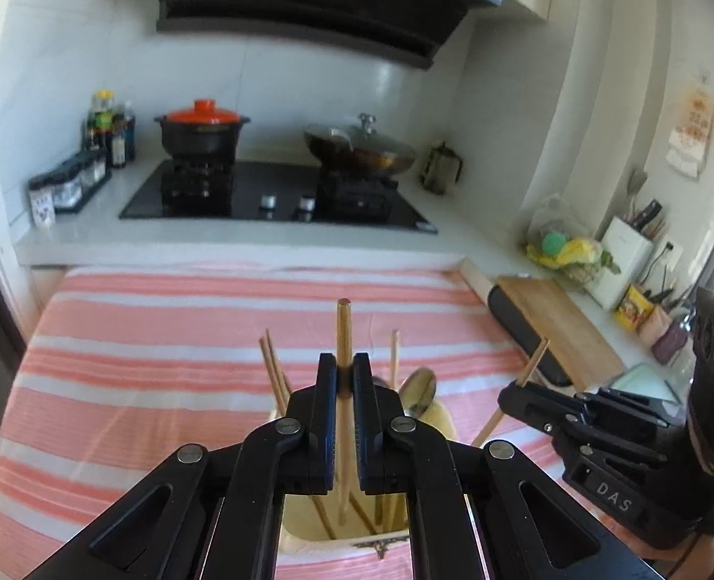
(1) Who's closer to the camera, the point at 345,72 or the point at 334,163?
Solution: the point at 334,163
(2) Along the viewing direction, how far away is the point at 529,226?
Solution: 84.3 centimetres
(3) depth from camera for the point at 352,89
Solution: 91.9 centimetres
(4) Tell me if the point at 208,217 is farther away than the point at 190,61. True or false?
Solution: false
(5) How far away from the viewer does the point at 595,251 sit?
Solution: 67.1 centimetres
(6) Say how far the point at 352,89 is from the point at 345,72.
Solution: 6.6 centimetres
